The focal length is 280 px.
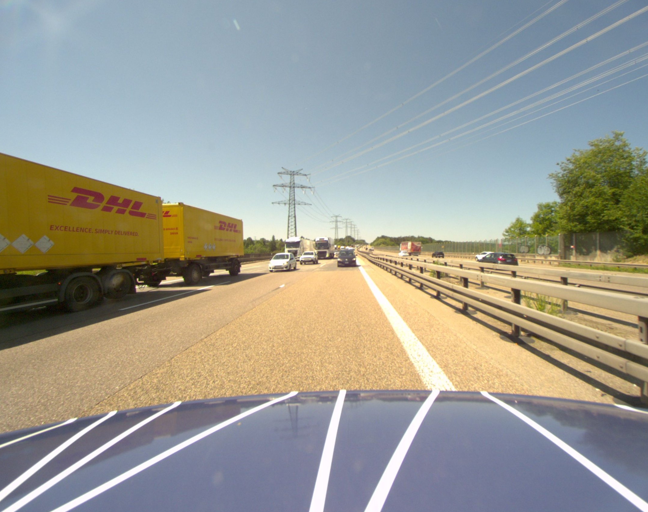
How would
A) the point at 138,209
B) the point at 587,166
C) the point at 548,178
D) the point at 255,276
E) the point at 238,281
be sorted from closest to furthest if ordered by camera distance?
the point at 138,209 → the point at 238,281 → the point at 255,276 → the point at 587,166 → the point at 548,178

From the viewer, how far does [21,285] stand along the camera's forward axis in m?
7.82

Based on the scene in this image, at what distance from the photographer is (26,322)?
26.0 ft

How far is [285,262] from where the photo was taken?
21.7 meters

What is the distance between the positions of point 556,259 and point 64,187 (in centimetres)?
4110

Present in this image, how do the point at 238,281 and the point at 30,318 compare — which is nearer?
the point at 30,318

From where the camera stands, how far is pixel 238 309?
332 inches

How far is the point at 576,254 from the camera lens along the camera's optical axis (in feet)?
97.0

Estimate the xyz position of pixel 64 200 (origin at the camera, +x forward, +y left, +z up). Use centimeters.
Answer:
(808, 707, 153)

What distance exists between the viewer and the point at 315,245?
58.0m

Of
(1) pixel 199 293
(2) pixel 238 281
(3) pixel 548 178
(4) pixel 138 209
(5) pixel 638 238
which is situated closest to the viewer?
(4) pixel 138 209

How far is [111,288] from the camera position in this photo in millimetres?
9588

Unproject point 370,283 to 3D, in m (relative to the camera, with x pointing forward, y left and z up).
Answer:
(13.19, -2.30, -1.34)

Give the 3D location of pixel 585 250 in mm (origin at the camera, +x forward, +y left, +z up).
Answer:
(28817, -29387, 608)

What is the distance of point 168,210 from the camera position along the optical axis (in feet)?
44.3

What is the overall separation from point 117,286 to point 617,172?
4334cm

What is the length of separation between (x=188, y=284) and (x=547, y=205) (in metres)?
44.8

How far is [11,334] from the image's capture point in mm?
6783

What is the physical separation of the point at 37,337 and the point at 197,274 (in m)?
8.39

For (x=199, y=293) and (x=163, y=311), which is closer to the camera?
(x=163, y=311)

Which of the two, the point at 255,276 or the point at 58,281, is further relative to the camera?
the point at 255,276

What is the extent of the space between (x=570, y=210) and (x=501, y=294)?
3563cm

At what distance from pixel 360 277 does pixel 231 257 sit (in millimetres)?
8782
